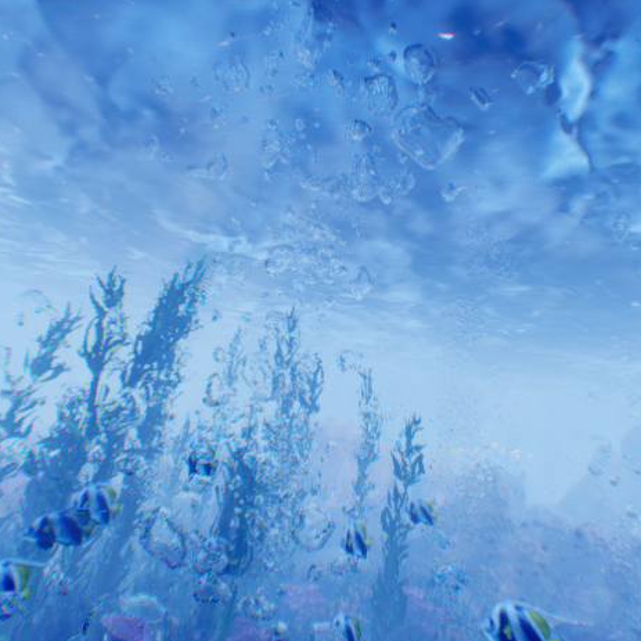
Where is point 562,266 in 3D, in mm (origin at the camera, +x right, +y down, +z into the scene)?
(9733, -2190, 16645)

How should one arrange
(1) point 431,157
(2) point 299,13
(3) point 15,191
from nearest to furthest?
1. (2) point 299,13
2. (1) point 431,157
3. (3) point 15,191

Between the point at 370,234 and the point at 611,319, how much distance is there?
1460 centimetres

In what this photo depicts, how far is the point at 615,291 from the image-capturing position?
1815 cm

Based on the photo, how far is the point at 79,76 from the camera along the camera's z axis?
1116 centimetres

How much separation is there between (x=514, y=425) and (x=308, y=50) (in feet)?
205

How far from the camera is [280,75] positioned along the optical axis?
9609 mm

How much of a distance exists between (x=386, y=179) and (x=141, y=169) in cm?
847

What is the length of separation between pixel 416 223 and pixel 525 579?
13.2 m

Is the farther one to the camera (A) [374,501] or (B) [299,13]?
(A) [374,501]

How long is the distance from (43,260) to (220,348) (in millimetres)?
35404

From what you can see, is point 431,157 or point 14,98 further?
point 14,98

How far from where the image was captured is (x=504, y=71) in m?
8.12

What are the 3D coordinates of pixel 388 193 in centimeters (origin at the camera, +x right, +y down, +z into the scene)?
(222, -412, 1372)

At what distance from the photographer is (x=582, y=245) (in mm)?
14631

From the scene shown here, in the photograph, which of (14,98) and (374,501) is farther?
(374,501)

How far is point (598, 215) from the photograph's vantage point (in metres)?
12.5

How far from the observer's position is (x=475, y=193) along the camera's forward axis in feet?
41.6

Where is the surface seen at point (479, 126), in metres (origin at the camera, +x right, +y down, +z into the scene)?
(3.80, -4.63, 9.83)

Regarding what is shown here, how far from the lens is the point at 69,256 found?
95.0ft

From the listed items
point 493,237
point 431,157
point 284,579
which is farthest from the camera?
point 493,237

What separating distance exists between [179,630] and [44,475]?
4.91 meters

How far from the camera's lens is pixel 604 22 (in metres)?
6.68
